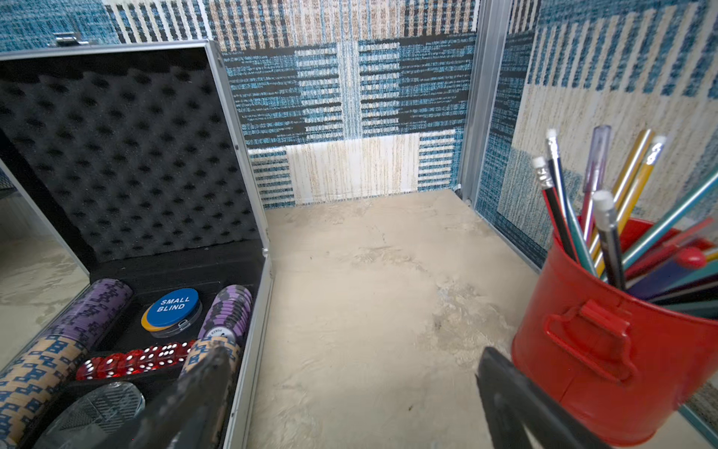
the red pencil cup at (621, 350) depth (from camera):
13.5 cm
the blue SMALL BLIND button at (172, 307)/pixel (274, 171) farther from lens:
pixel (274, 171)
camera depth of pixel (375, 372):
22.3 cm
